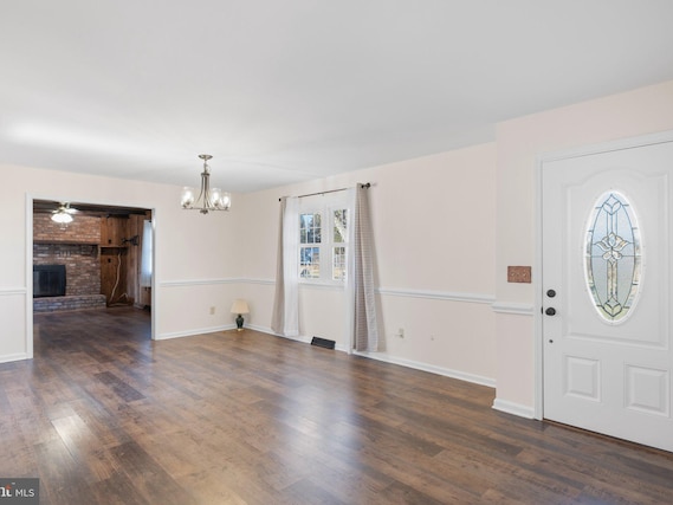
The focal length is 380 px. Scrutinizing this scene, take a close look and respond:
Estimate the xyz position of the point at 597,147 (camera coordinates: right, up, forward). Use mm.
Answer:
(1977, 796, 2902)

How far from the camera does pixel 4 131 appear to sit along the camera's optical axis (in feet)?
11.7

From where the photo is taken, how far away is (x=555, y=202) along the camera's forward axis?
311cm

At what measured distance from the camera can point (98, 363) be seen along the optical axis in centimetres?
481

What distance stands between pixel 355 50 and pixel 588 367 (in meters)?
2.84

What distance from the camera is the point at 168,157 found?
14.7ft

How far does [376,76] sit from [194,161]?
2943mm

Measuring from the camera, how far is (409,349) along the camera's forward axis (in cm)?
468

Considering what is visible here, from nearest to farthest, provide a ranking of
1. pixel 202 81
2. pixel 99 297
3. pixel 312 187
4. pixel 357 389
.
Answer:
pixel 202 81 → pixel 357 389 → pixel 312 187 → pixel 99 297

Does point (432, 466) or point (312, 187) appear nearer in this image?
point (432, 466)

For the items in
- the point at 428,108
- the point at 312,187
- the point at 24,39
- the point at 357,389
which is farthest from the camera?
the point at 312,187

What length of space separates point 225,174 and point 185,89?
2887 mm

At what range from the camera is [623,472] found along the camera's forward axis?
2394 millimetres

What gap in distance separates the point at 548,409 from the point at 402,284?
6.85 ft

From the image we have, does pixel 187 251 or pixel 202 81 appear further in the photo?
pixel 187 251

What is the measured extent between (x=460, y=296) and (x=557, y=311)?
118 centimetres

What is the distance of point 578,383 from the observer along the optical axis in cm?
299

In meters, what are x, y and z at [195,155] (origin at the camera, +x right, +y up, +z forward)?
(-1.62, 1.11, 4.40)

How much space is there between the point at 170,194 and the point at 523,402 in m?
5.80

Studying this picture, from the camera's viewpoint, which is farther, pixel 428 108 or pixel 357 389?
pixel 357 389

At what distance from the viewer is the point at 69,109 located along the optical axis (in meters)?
3.00

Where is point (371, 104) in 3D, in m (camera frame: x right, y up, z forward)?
(0.28, 1.15, 2.98)

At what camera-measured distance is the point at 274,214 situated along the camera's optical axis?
6674 mm
